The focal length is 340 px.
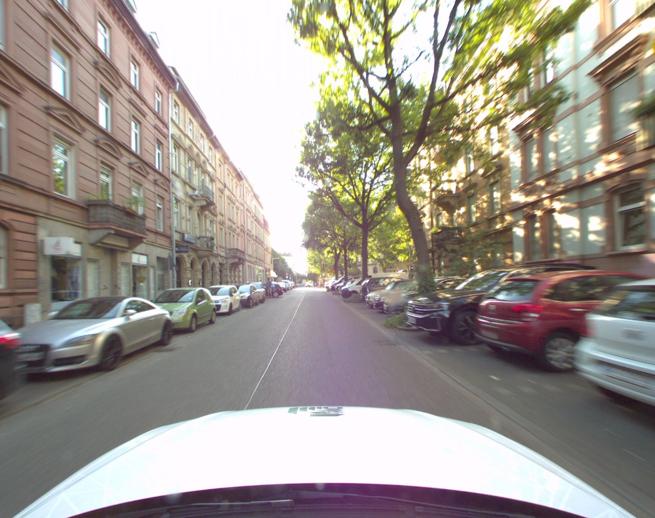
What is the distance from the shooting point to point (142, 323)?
732 centimetres

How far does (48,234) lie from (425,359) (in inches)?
514

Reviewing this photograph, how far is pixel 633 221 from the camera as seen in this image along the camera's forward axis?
13.9m

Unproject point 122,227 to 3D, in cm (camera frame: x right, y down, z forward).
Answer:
(-908, -134, 1441)

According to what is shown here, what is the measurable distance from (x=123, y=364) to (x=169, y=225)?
17.2 m

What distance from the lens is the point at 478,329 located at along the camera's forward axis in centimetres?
637

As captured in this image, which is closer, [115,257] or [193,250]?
[115,257]

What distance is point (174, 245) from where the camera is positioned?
2154cm

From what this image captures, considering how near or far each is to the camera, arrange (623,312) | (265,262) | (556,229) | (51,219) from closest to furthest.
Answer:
(623,312)
(51,219)
(556,229)
(265,262)

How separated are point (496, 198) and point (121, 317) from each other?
19992mm

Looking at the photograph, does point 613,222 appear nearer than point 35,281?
No

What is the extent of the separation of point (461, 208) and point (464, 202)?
1.95ft

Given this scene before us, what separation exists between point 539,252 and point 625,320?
14.6m

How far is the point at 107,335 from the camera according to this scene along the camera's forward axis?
608 centimetres

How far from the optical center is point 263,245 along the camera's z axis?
2522 inches

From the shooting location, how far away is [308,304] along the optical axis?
69.7 feet

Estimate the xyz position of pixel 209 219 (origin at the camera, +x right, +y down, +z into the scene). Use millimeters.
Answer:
(-11027, -3565, 30749)

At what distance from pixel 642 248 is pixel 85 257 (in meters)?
20.1

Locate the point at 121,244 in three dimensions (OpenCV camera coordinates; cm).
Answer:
(-997, -67, 1576)

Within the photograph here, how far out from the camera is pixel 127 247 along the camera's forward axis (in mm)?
16187

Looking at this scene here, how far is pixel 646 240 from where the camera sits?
11263mm

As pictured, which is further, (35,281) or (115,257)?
(115,257)

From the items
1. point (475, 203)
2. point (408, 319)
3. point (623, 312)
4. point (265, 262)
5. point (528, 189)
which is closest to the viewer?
point (623, 312)
